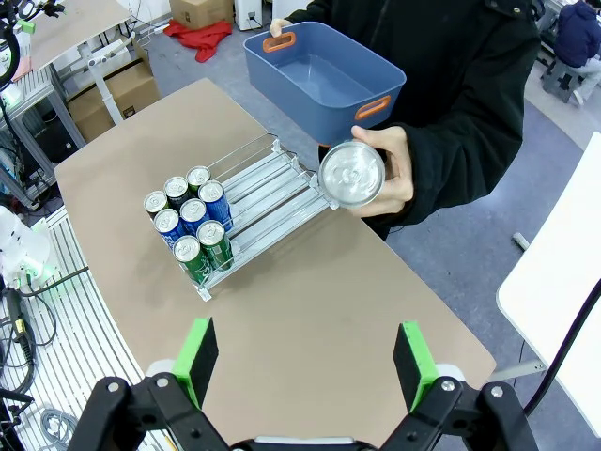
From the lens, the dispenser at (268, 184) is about 82.0 cm away.
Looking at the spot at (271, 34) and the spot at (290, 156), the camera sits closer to the spot at (271, 34).
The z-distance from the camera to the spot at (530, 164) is 205.7 cm.
